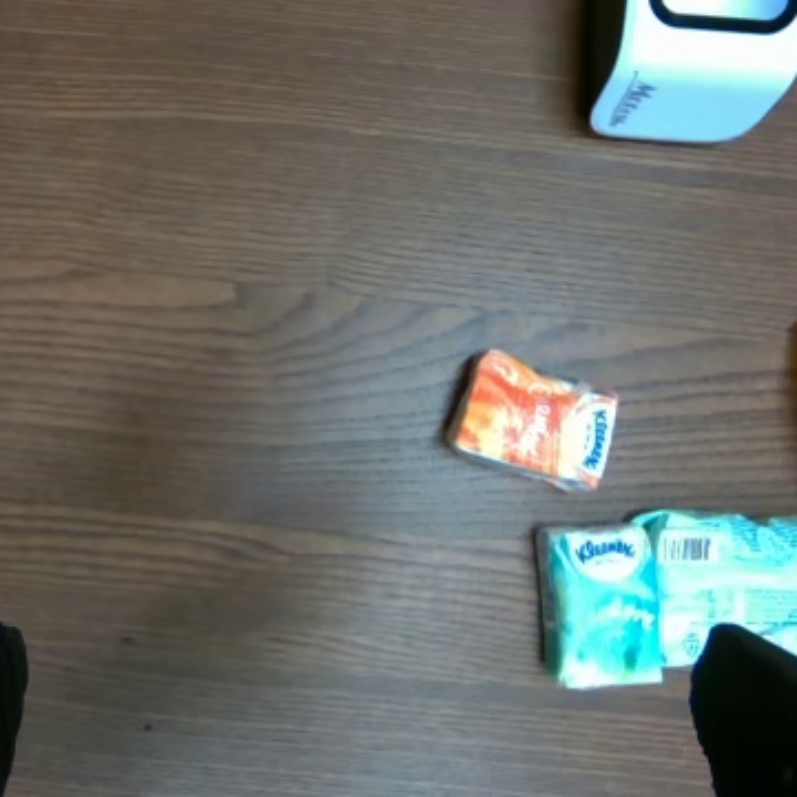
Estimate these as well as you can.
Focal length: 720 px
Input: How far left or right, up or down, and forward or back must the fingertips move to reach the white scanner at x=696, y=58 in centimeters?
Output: That's 16.1 cm right, 6.9 cm up and 30.1 cm forward.
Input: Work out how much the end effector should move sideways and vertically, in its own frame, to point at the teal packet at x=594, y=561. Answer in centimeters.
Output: To line the gripper up with the teal packet at x=594, y=561 in its own frame, it should move 11.6 cm right and 14.9 cm down.
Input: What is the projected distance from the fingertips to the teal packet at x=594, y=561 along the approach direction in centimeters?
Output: About 20.6 cm.
